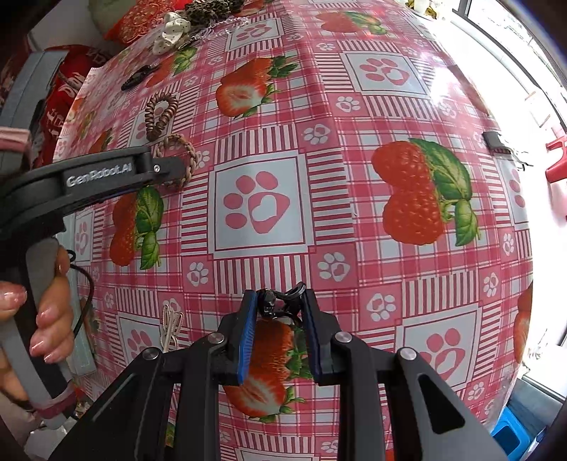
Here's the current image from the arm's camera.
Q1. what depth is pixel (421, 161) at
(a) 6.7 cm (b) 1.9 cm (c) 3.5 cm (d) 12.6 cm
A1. (d)

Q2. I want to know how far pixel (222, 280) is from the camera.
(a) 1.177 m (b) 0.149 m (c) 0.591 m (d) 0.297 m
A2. (b)

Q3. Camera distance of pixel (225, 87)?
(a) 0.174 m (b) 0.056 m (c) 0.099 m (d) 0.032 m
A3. (a)

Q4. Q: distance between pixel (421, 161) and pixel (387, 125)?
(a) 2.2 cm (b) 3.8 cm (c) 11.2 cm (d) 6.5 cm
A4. (b)

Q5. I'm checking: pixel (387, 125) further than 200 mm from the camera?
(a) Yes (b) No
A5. (b)

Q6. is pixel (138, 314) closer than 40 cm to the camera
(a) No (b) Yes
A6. (b)

